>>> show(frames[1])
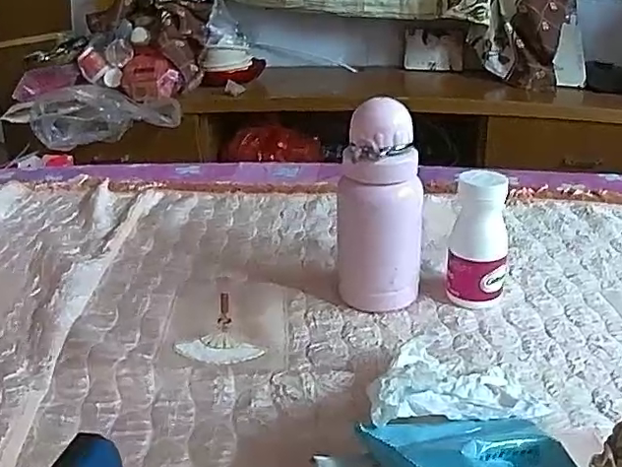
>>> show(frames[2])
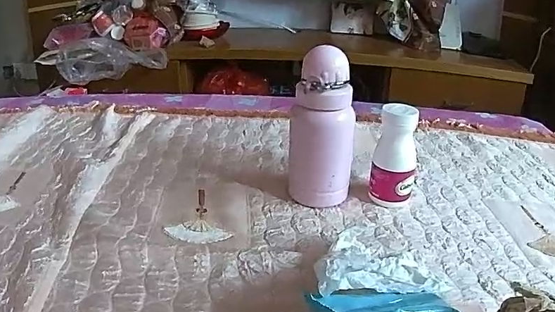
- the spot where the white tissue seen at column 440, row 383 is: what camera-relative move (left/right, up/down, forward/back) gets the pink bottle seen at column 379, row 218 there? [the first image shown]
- 3.6 centimeters right / 10.6 centimeters down / 9.6 centimeters back
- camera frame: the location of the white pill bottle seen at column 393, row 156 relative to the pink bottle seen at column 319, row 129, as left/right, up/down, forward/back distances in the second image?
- 8.0 centimeters right / 2.4 centimeters down / 2.1 centimeters forward
